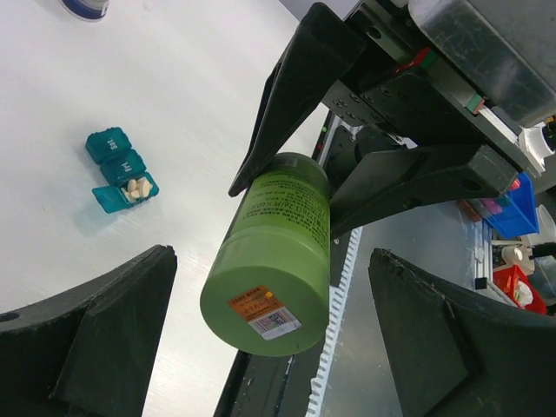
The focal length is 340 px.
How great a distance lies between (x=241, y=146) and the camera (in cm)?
50.1

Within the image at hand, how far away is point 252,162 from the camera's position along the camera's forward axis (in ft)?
0.583

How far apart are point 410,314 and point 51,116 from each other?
1.313ft

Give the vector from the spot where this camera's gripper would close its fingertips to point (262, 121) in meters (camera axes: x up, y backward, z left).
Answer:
(0.060, -0.011, 0.004)

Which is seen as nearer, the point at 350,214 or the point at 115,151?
the point at 350,214

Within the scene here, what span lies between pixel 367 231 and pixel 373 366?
222 mm

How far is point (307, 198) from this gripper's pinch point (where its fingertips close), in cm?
3.2

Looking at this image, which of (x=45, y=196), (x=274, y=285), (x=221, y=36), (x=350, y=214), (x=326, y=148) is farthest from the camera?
(x=326, y=148)

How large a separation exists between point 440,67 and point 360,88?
0.154 feet

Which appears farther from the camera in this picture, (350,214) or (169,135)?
(169,135)

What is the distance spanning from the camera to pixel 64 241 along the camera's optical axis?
0.332 m

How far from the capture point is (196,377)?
0.368 metres

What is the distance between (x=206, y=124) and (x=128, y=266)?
389 mm

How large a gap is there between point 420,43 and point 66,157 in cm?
36.0

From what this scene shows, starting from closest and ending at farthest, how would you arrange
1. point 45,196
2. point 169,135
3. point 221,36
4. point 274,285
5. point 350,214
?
1. point 274,285
2. point 350,214
3. point 45,196
4. point 169,135
5. point 221,36

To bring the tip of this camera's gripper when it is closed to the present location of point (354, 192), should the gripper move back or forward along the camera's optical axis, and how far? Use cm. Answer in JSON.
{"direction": "forward", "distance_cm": 4.5}

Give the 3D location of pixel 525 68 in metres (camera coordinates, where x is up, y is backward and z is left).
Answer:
(0.029, -0.068, -0.050)

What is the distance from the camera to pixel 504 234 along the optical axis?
36.95 inches

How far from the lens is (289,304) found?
4.84 inches

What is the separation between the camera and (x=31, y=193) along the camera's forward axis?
32.7 centimetres

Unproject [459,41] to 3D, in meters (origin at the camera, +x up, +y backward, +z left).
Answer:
(0.034, -0.069, -0.037)

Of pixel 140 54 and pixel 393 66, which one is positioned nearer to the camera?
pixel 393 66

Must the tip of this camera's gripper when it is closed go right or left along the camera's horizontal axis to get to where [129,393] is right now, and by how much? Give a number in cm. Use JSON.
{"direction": "left", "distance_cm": 4.2}

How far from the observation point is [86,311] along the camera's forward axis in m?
0.080

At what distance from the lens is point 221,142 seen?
480 mm

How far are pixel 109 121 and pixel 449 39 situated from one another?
0.405 m

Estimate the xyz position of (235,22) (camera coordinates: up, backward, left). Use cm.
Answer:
(31.7, -57.1, 7.2)
